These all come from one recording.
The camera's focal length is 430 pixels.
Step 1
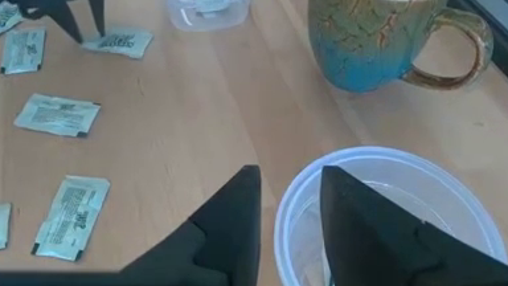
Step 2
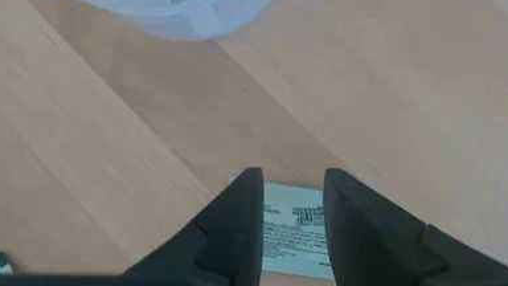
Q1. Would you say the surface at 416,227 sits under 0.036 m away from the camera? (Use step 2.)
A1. no

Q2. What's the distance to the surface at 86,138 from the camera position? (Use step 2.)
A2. 0.194 m

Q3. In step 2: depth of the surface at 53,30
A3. 0.199 m

